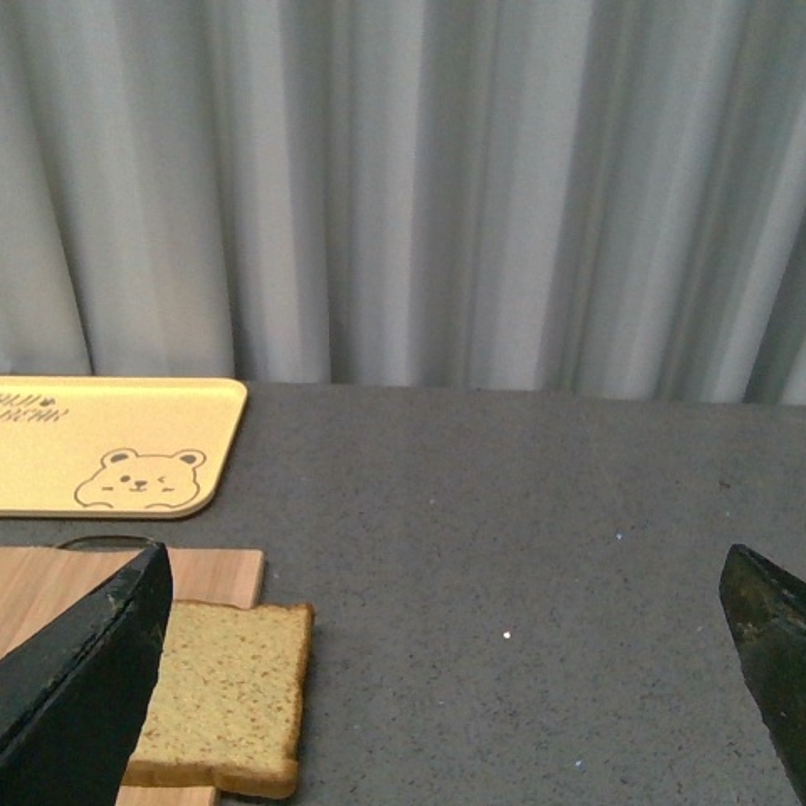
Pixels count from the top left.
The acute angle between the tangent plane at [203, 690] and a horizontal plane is 3 degrees.
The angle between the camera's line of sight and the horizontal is 29 degrees.
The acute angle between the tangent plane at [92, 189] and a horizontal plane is 88 degrees.
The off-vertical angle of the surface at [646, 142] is 0 degrees.
